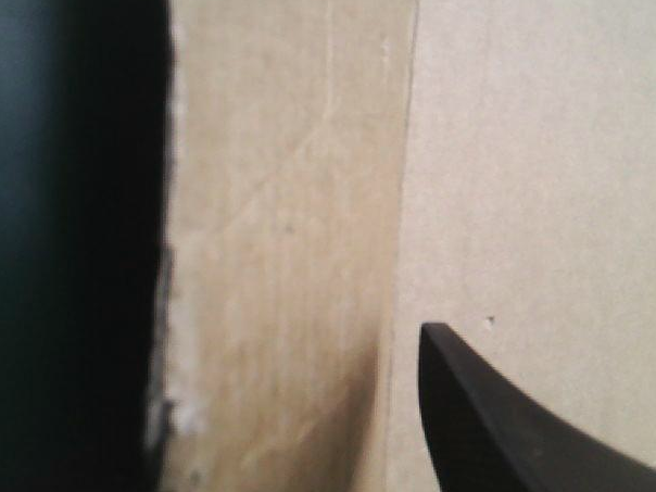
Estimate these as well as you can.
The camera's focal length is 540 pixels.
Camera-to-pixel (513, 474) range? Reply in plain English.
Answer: Measured from the camera, pixel (513, 474) is 66 millimetres away.
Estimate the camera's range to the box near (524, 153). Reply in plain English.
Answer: From the lens, the box near (524, 153) is about 180 millimetres away.
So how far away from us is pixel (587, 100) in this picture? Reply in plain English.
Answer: The camera sees pixel (587, 100) at a depth of 197 millimetres.
